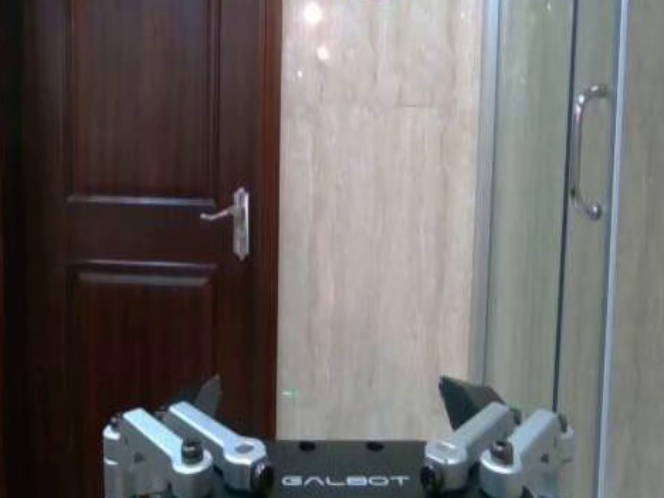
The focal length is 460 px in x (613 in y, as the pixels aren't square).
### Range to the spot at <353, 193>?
1.19m.

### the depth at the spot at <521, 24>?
1.08m.

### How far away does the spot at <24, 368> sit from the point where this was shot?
1.29m.

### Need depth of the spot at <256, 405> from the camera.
1.21m.

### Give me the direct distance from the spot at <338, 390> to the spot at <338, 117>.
0.54m.

